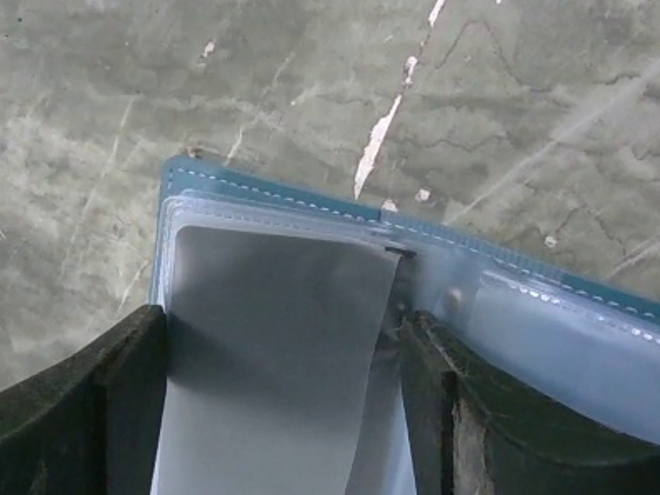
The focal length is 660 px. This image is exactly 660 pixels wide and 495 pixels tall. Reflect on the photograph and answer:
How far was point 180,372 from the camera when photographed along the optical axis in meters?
0.155

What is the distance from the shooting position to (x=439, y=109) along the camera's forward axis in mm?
141

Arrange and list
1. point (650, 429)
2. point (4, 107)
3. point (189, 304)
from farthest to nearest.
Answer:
point (4, 107) → point (189, 304) → point (650, 429)

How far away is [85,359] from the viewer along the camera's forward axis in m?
0.115

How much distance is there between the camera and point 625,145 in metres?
0.129

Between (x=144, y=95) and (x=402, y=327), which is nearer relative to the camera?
(x=402, y=327)

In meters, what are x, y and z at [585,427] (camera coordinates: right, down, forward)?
(0.031, 0.022, 0.081)

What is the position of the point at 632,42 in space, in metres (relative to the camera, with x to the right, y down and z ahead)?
(0.057, -0.039, 0.124)

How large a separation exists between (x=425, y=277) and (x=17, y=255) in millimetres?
133

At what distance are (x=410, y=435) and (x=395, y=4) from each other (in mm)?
90

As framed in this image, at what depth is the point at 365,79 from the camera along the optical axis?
5.73 inches

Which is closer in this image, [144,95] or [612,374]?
[612,374]

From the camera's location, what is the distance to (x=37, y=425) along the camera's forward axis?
0.083 meters

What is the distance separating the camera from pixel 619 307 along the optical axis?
0.436 feet

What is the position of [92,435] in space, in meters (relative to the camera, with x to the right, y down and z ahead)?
(-0.034, 0.027, 0.094)

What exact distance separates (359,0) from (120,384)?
0.306 ft

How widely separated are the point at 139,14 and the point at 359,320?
95mm

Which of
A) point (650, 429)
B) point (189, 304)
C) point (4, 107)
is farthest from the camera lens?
point (4, 107)

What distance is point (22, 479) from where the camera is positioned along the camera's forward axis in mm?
70

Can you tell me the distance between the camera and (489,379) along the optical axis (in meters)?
0.101

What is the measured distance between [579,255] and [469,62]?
1.82 inches

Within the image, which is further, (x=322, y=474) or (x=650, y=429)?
(x=322, y=474)
